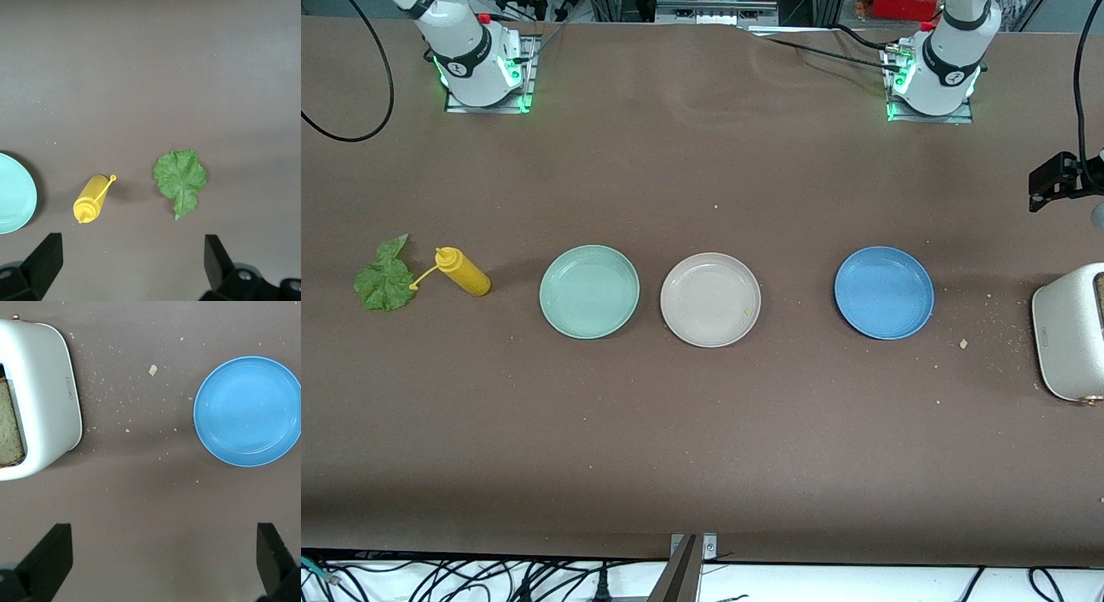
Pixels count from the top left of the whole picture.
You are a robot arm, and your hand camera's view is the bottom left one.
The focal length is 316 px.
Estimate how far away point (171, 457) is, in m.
0.594
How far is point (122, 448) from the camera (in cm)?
59.1
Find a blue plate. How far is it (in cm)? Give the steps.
Location: (250, 411)
Edge pixels: (250, 356), (250, 466)
Size in the image = 466 - 356 = 110 px
True size ≈ 19.9 cm
Distance from the camera = focal length × true size / size in the image = 316 × 19.9 / 110 = 57.2 cm
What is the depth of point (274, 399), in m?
0.565
